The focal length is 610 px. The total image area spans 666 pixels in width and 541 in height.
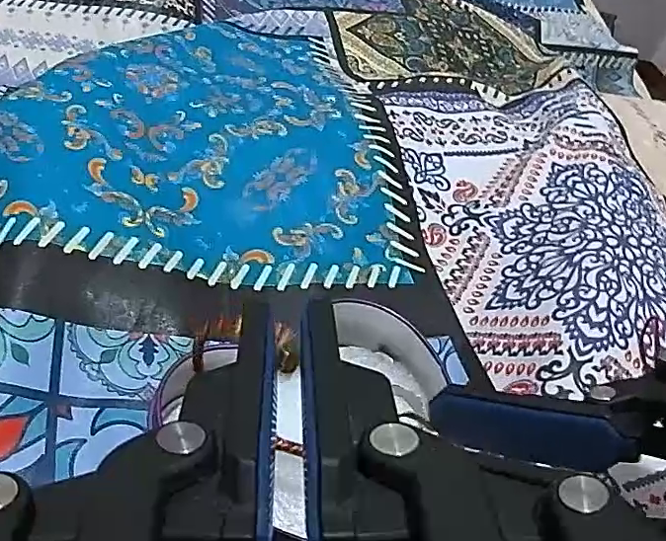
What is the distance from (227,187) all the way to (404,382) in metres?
0.129

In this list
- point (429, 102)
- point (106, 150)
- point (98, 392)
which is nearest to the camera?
point (98, 392)

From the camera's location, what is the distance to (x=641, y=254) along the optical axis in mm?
264

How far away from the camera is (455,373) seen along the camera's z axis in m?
0.246

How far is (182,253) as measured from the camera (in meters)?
0.246

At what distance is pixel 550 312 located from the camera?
0.241m

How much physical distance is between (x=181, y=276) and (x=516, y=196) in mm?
177

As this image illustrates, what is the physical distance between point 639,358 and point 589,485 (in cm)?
17.9

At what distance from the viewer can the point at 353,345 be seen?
0.218 m

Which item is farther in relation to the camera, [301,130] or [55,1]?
[55,1]

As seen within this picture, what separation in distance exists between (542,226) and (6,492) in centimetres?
26.8

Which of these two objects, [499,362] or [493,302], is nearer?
[499,362]

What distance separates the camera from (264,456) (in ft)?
0.273

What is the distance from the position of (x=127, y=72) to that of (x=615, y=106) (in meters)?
0.372

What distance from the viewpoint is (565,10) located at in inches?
28.47

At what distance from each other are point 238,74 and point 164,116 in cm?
9.0

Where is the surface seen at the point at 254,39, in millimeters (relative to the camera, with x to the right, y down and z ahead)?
(-57, -169, 421)

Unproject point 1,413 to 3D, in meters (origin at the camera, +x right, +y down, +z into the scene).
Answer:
(-0.108, 0.051, 0.177)

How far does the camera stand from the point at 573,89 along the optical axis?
377 millimetres

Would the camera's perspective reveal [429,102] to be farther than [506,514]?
Yes

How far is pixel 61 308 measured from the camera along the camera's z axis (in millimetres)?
207

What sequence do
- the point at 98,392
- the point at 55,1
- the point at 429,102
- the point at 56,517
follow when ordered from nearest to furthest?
the point at 56,517 < the point at 98,392 < the point at 429,102 < the point at 55,1

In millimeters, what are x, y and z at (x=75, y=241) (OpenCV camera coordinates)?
(-99, -9, 220)
